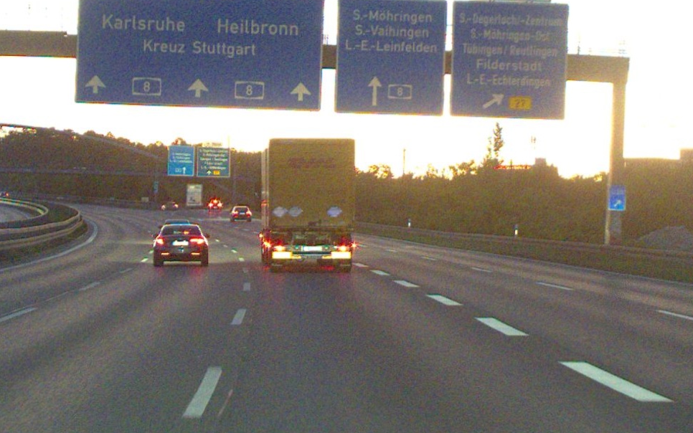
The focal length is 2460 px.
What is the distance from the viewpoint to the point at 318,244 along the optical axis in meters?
71.7

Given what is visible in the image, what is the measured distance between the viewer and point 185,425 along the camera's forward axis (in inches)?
721

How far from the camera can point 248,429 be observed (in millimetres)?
18113

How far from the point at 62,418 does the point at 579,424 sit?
13.2ft

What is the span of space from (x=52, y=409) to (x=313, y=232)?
5179 cm

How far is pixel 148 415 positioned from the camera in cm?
1917

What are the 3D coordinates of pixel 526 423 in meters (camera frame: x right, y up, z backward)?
(1.38, -1.57, -18.78)

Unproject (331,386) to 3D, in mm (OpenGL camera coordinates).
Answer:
(-146, -1580, -22994)

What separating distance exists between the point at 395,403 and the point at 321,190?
2000 inches

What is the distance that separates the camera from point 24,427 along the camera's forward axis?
1822 cm

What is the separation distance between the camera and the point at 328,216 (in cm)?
7144

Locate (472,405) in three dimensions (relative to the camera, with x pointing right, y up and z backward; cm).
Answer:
(104, -155, -2032)

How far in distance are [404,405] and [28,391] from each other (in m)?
3.73

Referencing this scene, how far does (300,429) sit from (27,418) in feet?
7.80

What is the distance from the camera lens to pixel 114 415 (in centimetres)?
1913

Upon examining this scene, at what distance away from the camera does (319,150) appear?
71427 millimetres

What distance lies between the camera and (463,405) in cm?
2067
